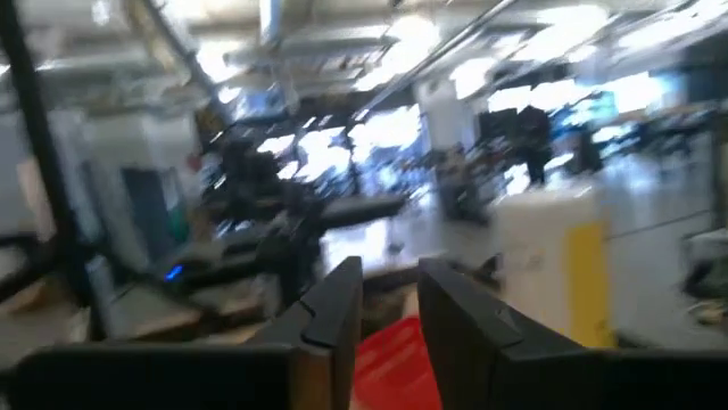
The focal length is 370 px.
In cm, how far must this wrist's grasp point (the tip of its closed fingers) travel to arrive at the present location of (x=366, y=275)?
76.3

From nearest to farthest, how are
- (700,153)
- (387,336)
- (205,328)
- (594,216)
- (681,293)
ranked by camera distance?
(594,216), (387,336), (205,328), (681,293), (700,153)

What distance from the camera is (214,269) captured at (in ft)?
3.356

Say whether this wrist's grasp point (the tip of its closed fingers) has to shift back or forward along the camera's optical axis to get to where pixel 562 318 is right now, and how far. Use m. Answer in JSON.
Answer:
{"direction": "forward", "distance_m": 0.261}

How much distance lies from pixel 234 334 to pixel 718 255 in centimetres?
309.4

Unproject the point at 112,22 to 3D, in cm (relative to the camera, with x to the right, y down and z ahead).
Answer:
(-263.3, -194.9, 386.0)

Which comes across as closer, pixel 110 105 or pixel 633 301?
pixel 633 301

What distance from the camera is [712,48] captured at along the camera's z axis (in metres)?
3.902

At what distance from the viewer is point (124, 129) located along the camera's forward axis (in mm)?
4160

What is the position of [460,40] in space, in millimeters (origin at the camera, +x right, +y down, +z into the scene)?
(1252, -2097, 4634)

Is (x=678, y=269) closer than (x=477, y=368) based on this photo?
No

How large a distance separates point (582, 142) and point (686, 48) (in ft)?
4.499

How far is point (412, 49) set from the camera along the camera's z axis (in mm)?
4688

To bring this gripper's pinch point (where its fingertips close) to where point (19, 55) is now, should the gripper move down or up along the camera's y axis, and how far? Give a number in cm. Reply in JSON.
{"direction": "up", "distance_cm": 26.7}

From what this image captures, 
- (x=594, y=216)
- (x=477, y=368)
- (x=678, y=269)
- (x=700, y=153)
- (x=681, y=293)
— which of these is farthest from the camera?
(x=700, y=153)

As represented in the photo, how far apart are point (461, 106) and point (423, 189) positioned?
119.3cm

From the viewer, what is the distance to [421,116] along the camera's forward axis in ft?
16.128

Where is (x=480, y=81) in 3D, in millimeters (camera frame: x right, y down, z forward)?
(1551, -1621, 4762)

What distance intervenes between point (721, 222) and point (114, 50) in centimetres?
565.2

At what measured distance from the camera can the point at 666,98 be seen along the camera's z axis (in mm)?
4096

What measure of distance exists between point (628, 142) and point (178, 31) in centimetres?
521.3

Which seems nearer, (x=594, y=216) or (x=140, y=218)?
(x=594, y=216)

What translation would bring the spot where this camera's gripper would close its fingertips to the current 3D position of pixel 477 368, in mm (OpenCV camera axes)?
(10, 10, -44)

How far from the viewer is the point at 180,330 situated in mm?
716

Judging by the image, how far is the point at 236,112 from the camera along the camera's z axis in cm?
456.9

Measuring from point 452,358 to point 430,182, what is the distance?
16.326 feet

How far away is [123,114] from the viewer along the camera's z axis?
4.142 meters
